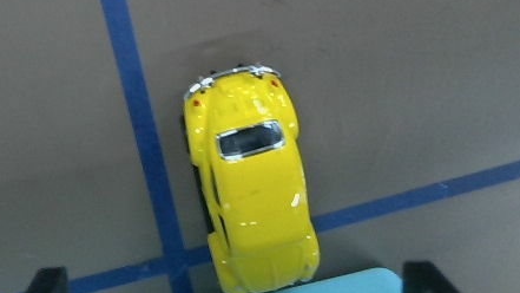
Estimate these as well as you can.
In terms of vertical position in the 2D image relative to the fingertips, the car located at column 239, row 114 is further up.
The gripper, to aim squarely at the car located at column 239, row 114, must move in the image up.
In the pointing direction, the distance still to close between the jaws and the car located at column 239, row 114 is 6.2 cm.
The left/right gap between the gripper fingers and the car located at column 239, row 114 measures 0.7 cm right.
